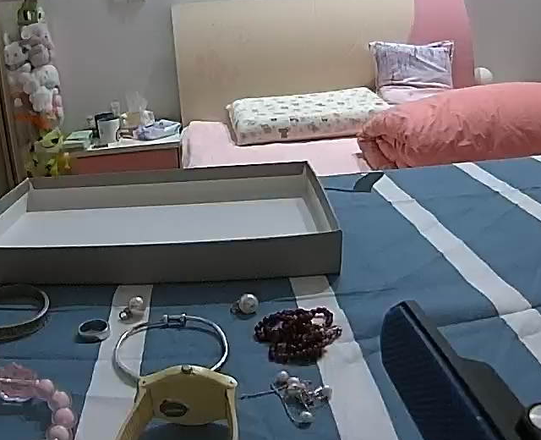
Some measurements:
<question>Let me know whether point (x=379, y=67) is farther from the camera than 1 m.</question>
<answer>yes</answer>
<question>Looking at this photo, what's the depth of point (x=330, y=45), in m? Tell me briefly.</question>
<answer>Roughly 2.34 m.</answer>
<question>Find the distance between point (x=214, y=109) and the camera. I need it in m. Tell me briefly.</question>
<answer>It's 2.36 m away.</answer>
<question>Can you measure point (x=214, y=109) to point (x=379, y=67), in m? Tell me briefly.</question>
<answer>Estimated: 0.80 m.</answer>
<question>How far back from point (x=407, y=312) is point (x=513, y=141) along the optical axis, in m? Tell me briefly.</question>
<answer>1.20 m, approximately.</answer>
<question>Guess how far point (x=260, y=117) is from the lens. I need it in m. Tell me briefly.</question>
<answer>Estimated at 2.06 m.</answer>
